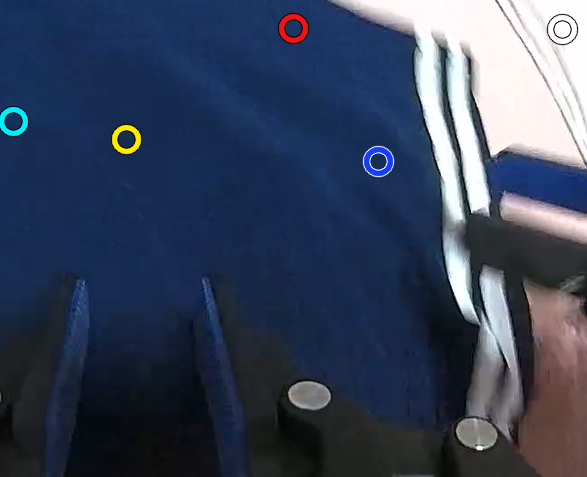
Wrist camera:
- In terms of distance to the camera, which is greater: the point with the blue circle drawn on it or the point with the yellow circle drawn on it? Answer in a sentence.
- The point with the blue circle drawn on it, I'd say.
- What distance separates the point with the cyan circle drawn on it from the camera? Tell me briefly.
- About 6.1in.
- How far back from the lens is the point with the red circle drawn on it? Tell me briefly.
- Roughly 9.6in.
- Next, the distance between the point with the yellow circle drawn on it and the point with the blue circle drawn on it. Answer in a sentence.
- That's roughly 4.5in.
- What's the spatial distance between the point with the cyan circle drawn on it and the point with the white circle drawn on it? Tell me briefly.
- Looks like 17.7in.
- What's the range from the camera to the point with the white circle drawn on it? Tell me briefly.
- Maybe 16.8in.
